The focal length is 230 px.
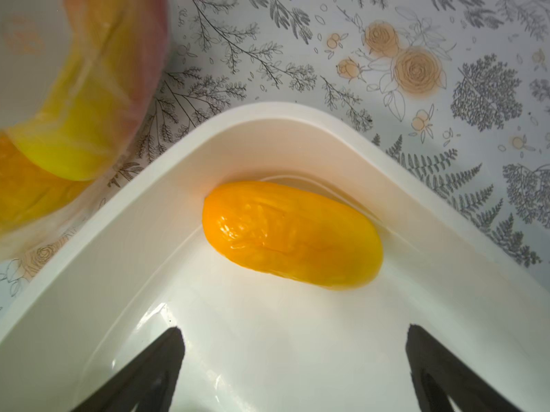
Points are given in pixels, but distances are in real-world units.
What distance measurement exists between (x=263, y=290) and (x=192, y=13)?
0.768ft

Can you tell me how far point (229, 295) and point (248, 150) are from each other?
10.8 centimetres

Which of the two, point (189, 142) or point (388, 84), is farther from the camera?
point (388, 84)

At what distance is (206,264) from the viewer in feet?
0.605

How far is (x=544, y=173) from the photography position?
6.78 inches

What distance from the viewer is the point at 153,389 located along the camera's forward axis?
0.082 metres

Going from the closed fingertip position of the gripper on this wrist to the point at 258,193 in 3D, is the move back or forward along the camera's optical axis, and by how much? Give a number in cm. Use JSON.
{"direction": "forward", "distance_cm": 4.2}

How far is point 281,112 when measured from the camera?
0.117m

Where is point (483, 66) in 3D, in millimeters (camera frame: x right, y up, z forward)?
(178, 111, 185)

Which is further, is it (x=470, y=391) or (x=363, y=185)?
(x=363, y=185)

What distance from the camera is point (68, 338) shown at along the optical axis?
0.145 metres

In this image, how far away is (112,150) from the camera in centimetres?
13.9

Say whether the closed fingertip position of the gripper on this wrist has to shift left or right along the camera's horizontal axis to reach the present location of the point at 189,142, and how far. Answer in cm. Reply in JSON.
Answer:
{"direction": "left", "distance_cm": 4.9}

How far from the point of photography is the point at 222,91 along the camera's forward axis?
0.204 m

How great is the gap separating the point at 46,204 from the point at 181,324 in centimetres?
11.3

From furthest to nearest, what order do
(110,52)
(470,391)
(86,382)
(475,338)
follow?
1. (86,382)
2. (475,338)
3. (110,52)
4. (470,391)

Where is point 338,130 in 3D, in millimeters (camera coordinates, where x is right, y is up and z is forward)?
(32, 35, 112)

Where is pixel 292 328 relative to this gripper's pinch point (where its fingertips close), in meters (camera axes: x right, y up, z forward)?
(0.007, -0.037, 0.082)

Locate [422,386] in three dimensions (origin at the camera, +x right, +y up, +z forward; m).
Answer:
(0.054, -0.061, 0.080)

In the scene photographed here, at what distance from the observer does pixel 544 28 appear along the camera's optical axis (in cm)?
18.4

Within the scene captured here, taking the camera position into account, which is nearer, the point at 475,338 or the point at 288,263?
the point at 288,263

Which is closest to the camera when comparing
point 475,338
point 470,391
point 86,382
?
point 470,391

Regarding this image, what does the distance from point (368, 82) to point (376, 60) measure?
0.020m

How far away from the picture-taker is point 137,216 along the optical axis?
12.2cm

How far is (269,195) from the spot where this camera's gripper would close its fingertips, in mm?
72

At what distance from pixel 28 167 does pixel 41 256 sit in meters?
0.117

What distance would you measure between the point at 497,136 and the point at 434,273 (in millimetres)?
126
